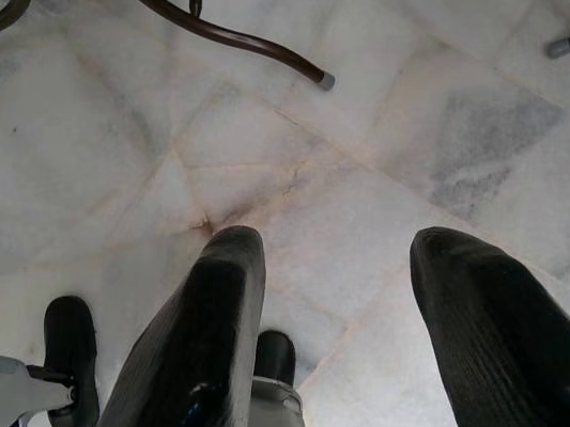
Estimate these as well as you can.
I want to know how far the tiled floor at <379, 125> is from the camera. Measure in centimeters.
71.1 cm or so.
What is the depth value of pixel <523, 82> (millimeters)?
Depth: 727 mm.
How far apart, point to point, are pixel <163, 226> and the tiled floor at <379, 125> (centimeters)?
My estimate is 38.9 cm.
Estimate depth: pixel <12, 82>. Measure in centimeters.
72.7 cm.
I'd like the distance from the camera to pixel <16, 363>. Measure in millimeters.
I'd estimate 445 mm.
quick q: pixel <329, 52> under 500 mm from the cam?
no
